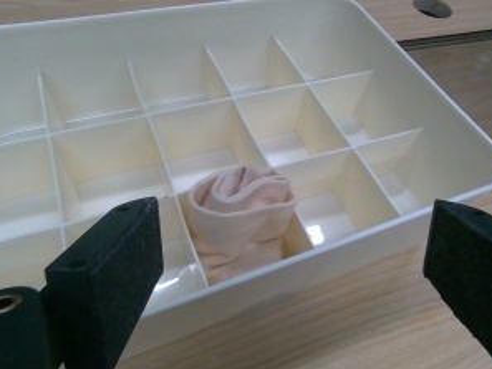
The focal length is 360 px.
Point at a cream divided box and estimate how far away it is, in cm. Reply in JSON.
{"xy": [78, 113], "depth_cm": 27.2}
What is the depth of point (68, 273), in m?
0.062
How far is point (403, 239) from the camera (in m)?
0.209
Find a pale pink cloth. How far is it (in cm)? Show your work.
Location: (242, 199)
Opposite edges: (193, 236), (294, 199)
Size in pixels = sqrt((294 - 193)**2 + (236 - 199)**2) = 108 px
Real size ~ 5.5 cm
Distance from the camera = focal length * real size / size in pixels = 360 * 5.5 / 108 = 18.3 cm
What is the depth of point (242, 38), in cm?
28.1
